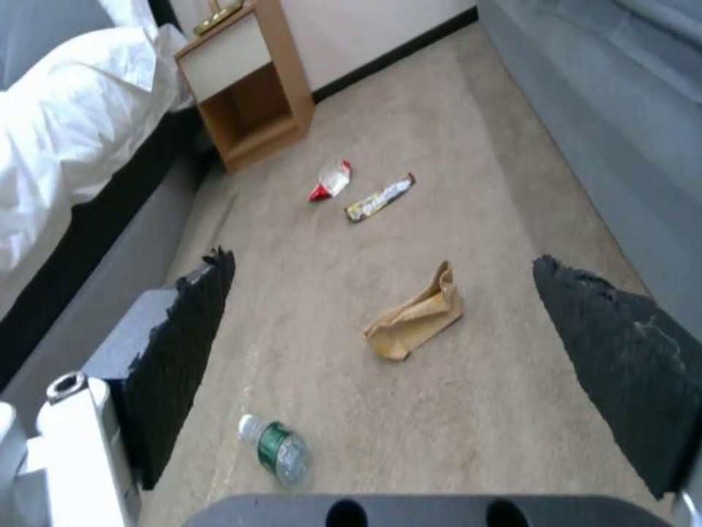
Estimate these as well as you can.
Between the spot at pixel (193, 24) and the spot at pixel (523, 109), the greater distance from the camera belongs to the spot at pixel (193, 24).
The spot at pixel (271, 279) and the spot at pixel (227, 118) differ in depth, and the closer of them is the spot at pixel (271, 279).
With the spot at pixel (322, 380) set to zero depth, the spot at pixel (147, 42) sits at 52.4 cm.
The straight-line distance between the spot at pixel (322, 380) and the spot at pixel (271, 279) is 36.3 cm.
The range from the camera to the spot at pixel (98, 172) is 103.6 cm.
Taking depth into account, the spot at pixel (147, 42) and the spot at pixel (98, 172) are 41.2 cm apart.
